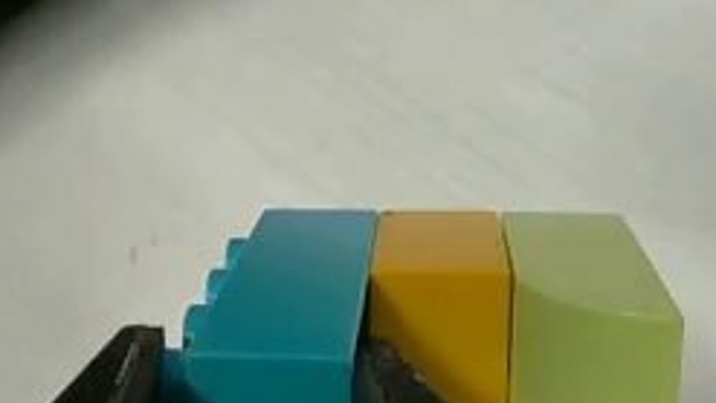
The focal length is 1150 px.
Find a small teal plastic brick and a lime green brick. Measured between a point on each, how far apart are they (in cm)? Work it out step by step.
Small teal plastic brick: pixel (268, 366), depth ≈ 12.8 cm
Lime green brick: pixel (595, 358), depth ≈ 14.2 cm
Gap in the image plane ≈ 4.1 cm
Depth gap = 14.2 − 12.8 = 1.4 cm
Straight-line distance = √(gap in the image plane² + depth gap²) = √(4.1² + 1.4²) = 4.3 cm
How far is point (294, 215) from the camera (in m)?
0.181
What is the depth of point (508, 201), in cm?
25.9
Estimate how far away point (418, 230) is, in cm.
17.2
